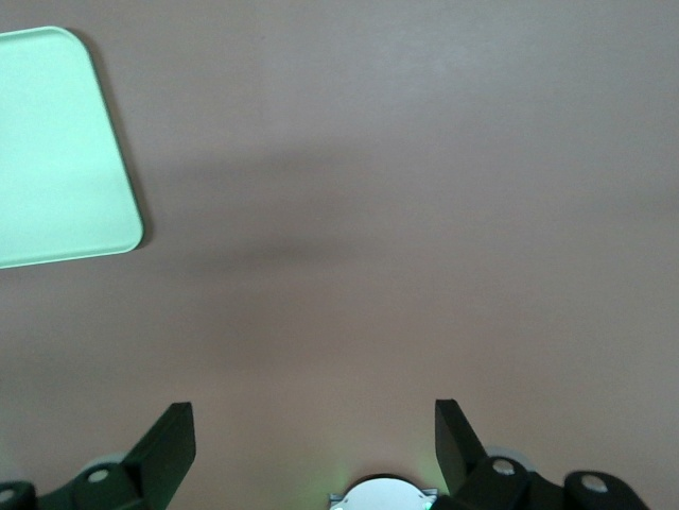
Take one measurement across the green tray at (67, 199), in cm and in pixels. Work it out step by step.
Physical size ~ 27.3 cm
Edge pixels: (44, 28), (72, 258)
Size in the image = sqrt((72 - 44)**2 + (258 - 28)**2) = 232 px
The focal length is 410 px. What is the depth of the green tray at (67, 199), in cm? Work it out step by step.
Depth = focal length * physical size / size in the image = 410 * 27.3 / 232 = 48.2 cm
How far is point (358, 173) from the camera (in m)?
0.502
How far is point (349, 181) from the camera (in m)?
0.506
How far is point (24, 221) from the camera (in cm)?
53.1
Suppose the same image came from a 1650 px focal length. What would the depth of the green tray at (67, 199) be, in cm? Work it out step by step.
Depth = focal length * physical size / size in the image = 1650 * 27.3 / 232 = 194.2 cm
